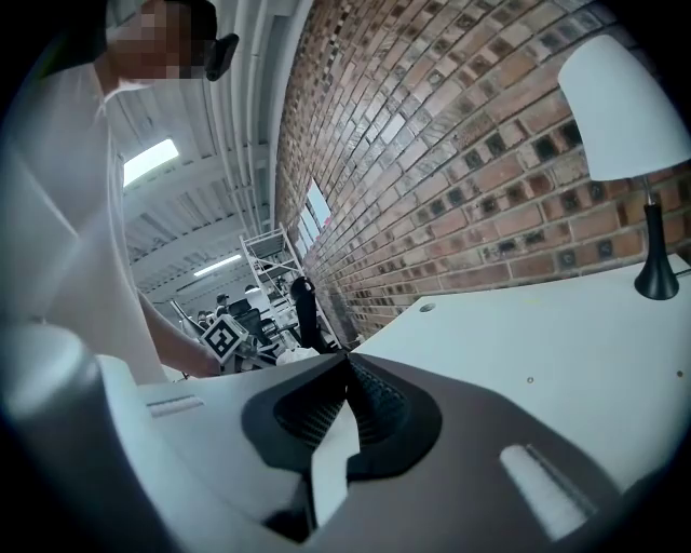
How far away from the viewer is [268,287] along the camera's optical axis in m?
2.139

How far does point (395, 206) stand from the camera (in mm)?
576

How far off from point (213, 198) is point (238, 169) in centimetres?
102.2

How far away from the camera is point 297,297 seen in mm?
1251

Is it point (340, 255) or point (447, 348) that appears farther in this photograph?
point (340, 255)

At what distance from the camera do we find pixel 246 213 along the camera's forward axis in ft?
8.818

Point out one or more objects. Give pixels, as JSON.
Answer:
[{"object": "table", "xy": [563, 335]}]

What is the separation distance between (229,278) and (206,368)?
4.566m

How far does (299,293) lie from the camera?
1291 millimetres

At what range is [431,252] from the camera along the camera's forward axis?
0.531 metres

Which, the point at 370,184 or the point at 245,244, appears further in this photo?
the point at 245,244

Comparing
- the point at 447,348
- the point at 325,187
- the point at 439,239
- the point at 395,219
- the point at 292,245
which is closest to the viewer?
the point at 447,348

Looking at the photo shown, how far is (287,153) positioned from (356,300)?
138.4cm

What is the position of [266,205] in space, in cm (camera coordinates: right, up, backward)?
(-173.0, 146.6, -311.7)

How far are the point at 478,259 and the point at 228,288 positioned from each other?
492.9 centimetres

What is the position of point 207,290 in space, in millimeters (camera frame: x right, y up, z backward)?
(-3622, -411, -3461)

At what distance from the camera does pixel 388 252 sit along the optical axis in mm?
720

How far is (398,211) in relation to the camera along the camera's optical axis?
0.574m
